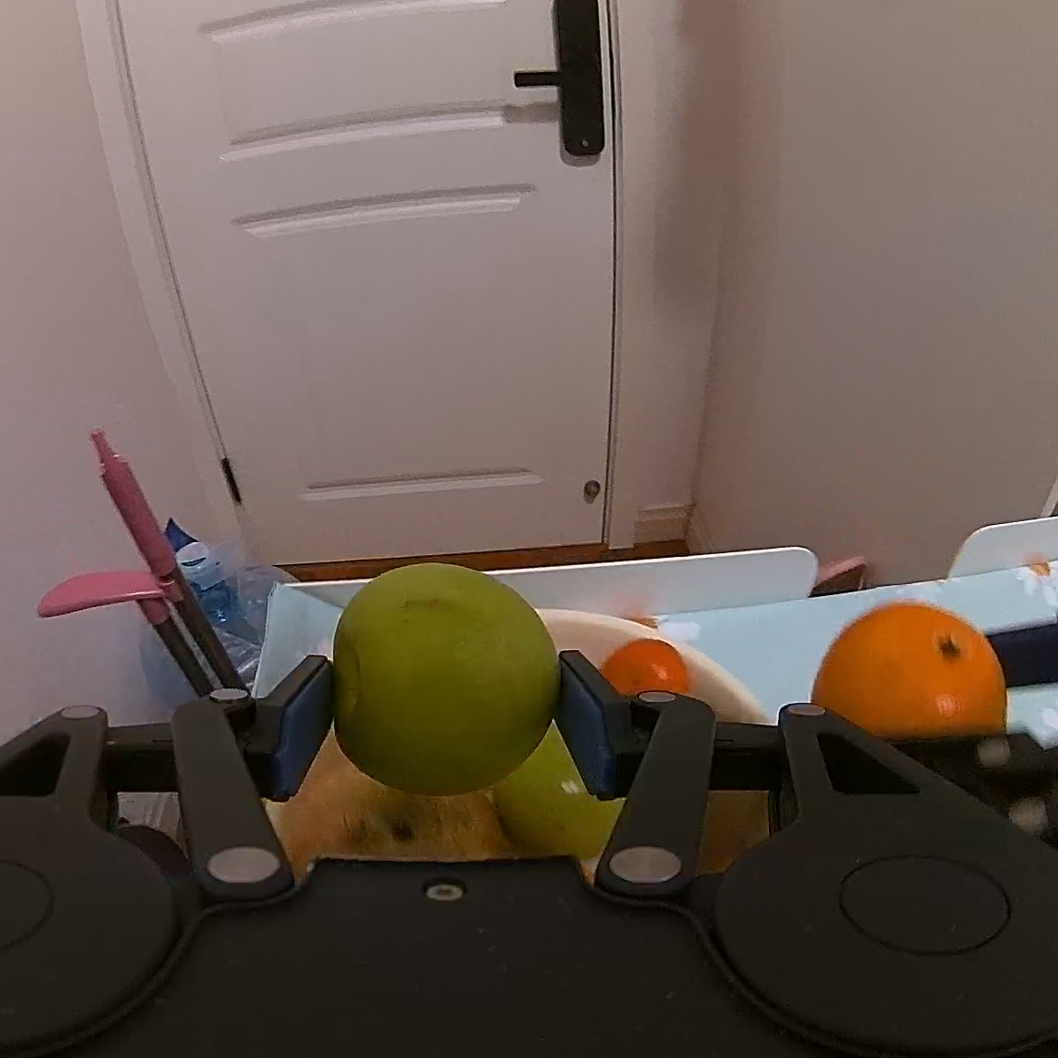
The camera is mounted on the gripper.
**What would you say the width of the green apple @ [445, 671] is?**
About 4.6 centimeters, judging by the image.

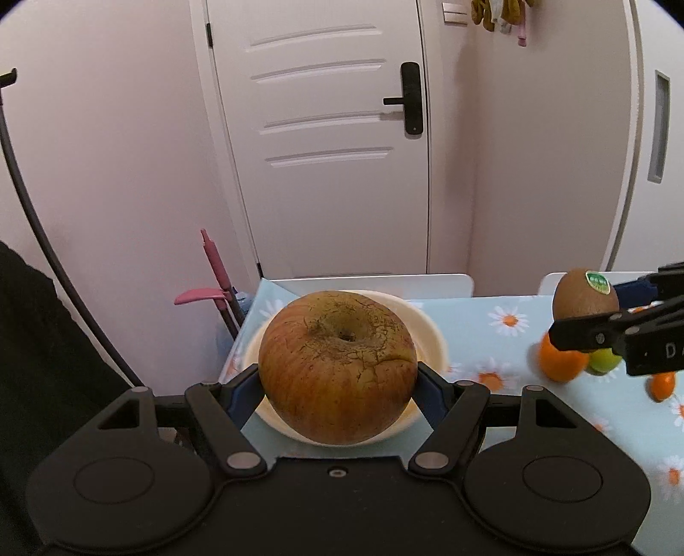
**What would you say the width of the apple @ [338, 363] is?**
About 6.3 centimeters, judging by the image.

